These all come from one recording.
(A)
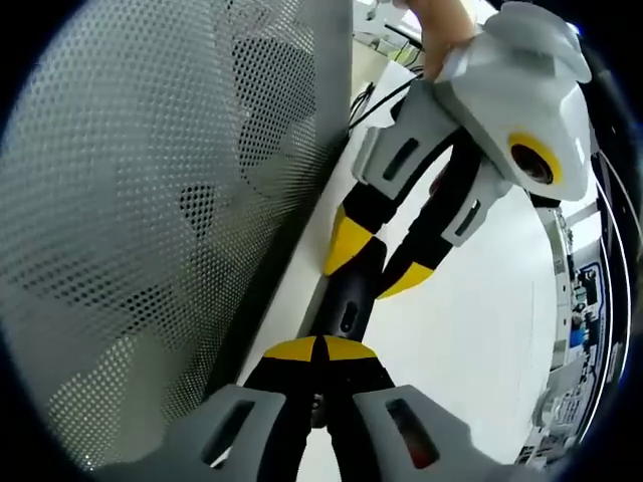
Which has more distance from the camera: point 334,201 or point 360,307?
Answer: point 334,201
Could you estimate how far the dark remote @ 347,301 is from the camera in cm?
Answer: 13.9
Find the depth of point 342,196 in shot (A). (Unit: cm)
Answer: 18.6
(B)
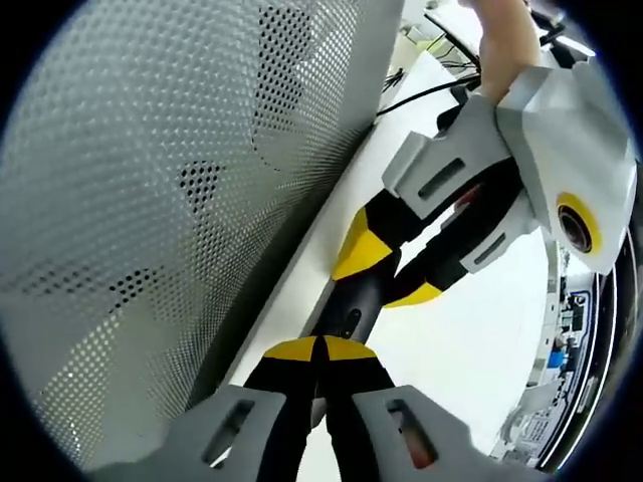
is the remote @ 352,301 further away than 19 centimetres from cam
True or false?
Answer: False.
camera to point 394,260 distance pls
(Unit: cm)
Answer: 15.0
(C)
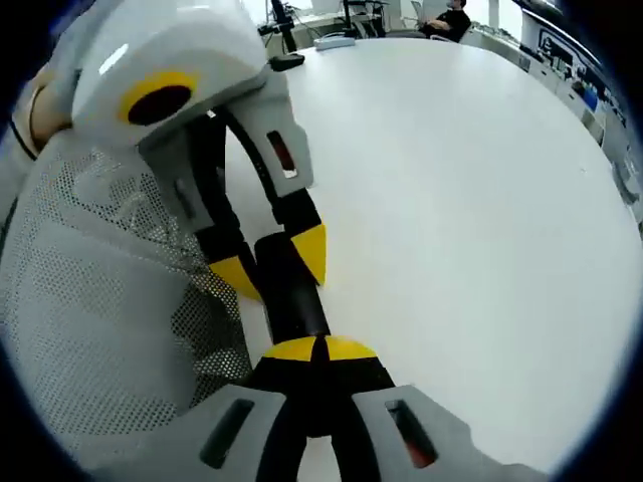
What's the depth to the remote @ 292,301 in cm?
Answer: 13.5
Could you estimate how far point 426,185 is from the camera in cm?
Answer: 17.3
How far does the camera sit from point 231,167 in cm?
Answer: 23.8
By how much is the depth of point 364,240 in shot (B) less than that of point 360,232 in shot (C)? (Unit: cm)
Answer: 6.2
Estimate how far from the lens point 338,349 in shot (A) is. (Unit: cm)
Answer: 8.8
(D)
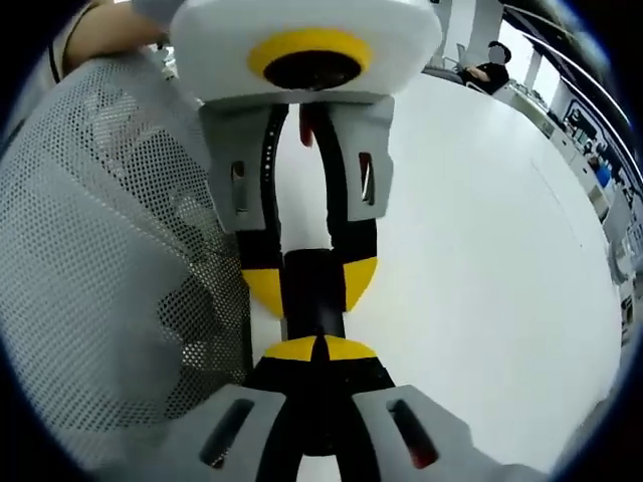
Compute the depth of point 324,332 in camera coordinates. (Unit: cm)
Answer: 12.4
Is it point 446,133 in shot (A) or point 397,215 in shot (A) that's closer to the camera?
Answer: point 446,133 in shot (A)
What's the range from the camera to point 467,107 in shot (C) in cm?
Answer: 21.3
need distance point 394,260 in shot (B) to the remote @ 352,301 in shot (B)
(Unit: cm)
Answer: 4.5
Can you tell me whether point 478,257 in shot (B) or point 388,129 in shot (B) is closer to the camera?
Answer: point 478,257 in shot (B)
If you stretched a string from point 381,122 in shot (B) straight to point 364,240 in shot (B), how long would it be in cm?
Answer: 16.5
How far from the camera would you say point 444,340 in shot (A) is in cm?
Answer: 17.4
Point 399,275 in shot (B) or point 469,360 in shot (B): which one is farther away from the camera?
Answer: point 469,360 in shot (B)
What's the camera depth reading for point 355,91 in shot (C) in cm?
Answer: 26.4
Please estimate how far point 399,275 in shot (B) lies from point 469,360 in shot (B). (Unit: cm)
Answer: 21.3
